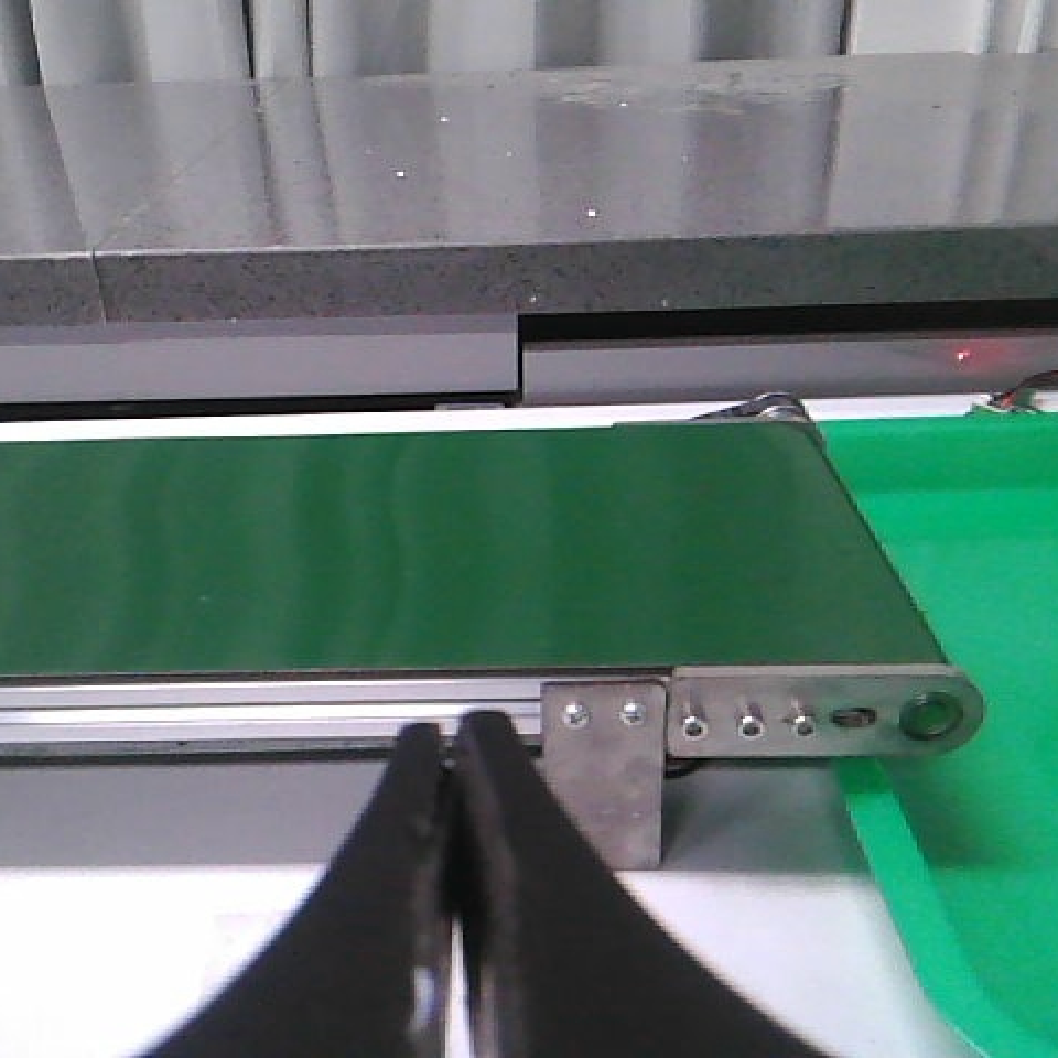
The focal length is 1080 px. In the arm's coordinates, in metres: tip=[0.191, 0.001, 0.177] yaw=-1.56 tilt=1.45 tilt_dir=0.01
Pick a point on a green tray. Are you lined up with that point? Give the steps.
Green tray: at (1026, 730)
Where the gripper would land if lowered straight down: below the picture
Offset right in the picture ≈ 0.182 m
Offset up in the picture ≈ 0.196 m
Picture right, in the arm's axes = (cos(yaw), sin(yaw)) = (cos(-1.56), sin(-1.56)) = (0.011, -1.000)
Picture up, in the arm's axes = (-sin(yaw), cos(yaw)) = (1.000, 0.011)
Move = offset right × picture right + offset up × picture up = 0.182 × (0.011, -1.000) + 0.196 × (1.000, 0.011) = (0.198, -0.180) m
New position = tip + move = (0.191, 0.001) + (0.198, -0.180) = (0.389, -0.179) m
Distance to move = √(0.198² + (-0.180)²) = 0.268 m
Lined up (within 0.02 m)? 0.268 ≥ 0.02, so no
